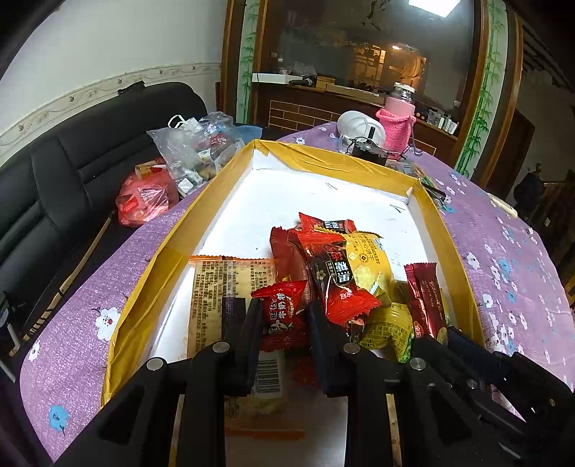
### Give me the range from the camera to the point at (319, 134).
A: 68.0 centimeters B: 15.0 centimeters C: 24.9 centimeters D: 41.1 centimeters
D: 41.1 centimeters

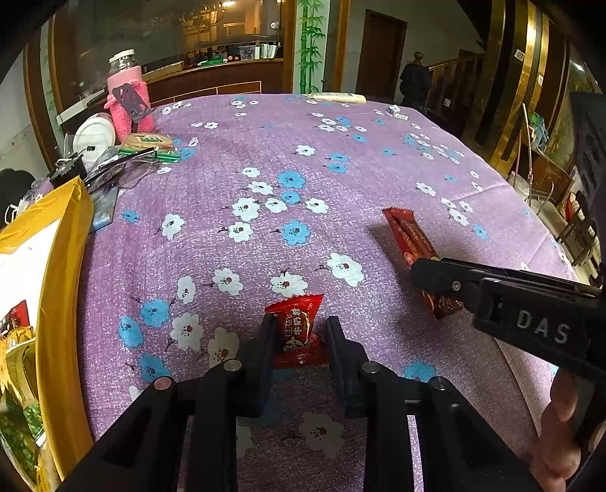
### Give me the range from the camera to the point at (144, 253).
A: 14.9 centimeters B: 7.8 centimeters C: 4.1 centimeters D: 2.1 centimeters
A: 14.9 centimeters

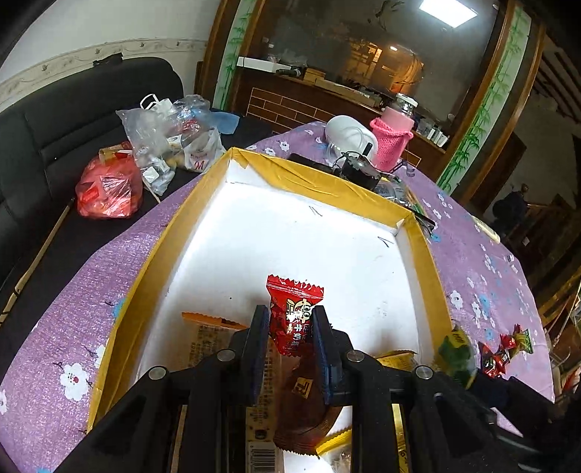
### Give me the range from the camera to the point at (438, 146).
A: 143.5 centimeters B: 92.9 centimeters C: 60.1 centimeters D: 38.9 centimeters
B: 92.9 centimeters

